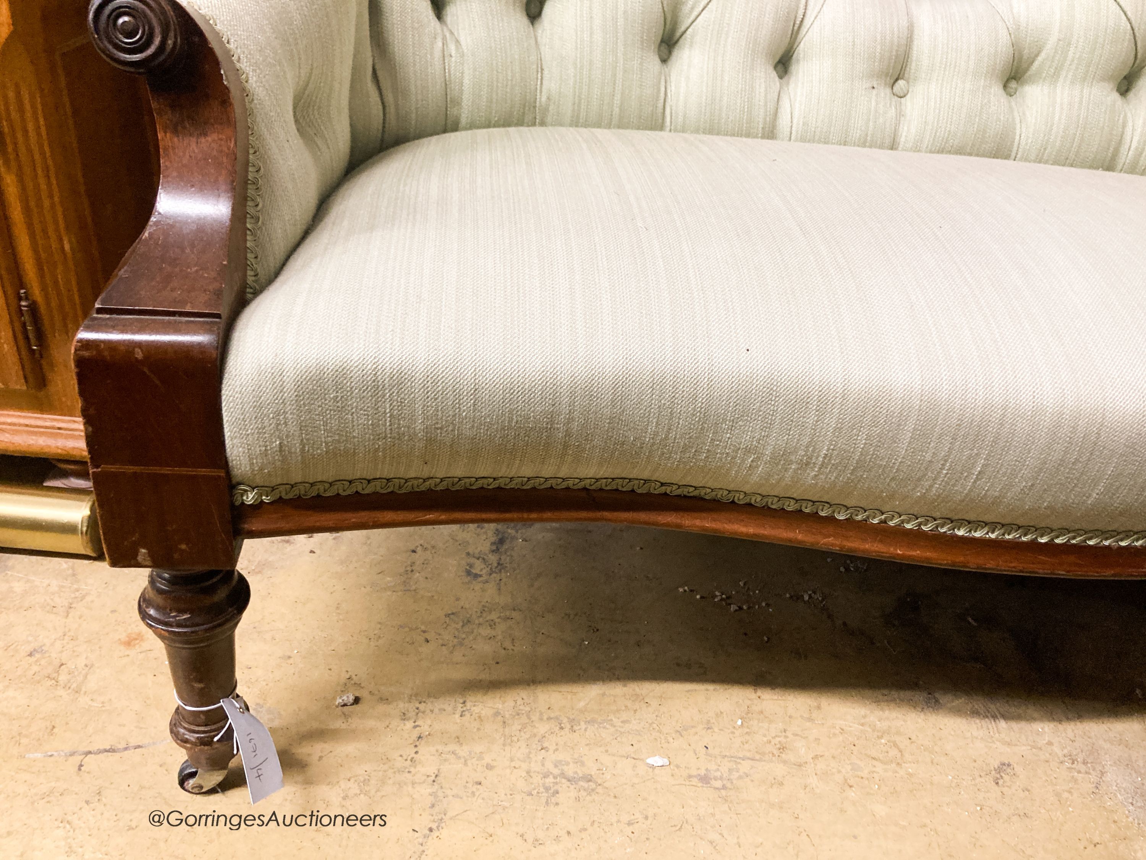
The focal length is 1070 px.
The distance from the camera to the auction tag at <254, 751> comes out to 80.0 cm.
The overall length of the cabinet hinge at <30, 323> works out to 6.5 cm.
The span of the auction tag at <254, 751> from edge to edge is 2.6 cm.
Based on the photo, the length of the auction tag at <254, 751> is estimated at 7.7 cm.
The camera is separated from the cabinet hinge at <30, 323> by 98.2 cm.
